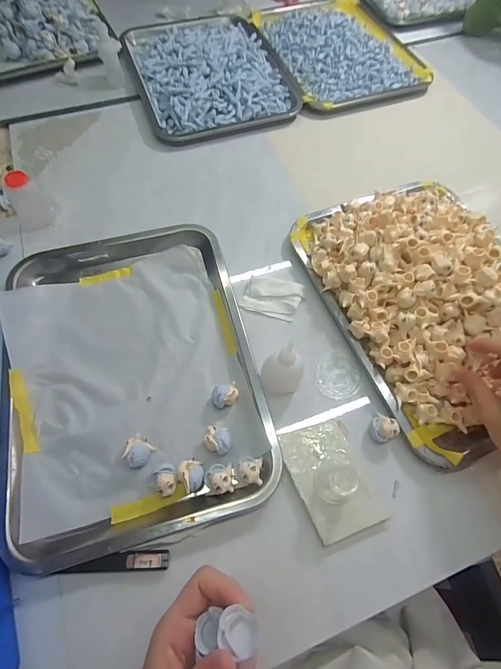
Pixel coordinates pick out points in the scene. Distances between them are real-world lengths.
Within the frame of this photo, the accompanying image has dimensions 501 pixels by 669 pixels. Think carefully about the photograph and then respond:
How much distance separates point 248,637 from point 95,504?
0.194 meters

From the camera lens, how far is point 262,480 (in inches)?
12.56

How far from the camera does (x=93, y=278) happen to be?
431 millimetres

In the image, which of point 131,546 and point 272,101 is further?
point 272,101

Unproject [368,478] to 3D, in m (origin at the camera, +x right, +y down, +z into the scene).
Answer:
(0.115, 0.140, 0.328)

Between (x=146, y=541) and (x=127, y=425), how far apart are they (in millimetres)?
107

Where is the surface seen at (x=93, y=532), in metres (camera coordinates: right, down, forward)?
(-0.143, 0.181, 0.307)

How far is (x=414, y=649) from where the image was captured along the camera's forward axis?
32.5cm

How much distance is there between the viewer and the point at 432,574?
0.302m

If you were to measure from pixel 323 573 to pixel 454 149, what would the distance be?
0.649 meters

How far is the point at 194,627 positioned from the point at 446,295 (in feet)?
1.209

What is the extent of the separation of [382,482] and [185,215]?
432 mm

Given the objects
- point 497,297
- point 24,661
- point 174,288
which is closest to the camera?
point 24,661

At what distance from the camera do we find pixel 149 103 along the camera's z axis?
1.896 ft

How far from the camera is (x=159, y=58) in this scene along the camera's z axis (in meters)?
0.620

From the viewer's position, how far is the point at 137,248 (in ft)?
1.494

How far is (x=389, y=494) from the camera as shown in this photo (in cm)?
32.7

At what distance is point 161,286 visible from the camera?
0.423 metres

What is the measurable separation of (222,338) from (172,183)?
0.947 ft

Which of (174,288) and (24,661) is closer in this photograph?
(24,661)

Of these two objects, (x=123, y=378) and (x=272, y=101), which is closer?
(x=123, y=378)

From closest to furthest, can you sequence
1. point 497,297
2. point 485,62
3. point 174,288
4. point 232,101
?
1. point 497,297
2. point 174,288
3. point 232,101
4. point 485,62

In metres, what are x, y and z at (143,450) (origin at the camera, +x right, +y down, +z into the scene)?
(-0.105, 0.113, 0.330)
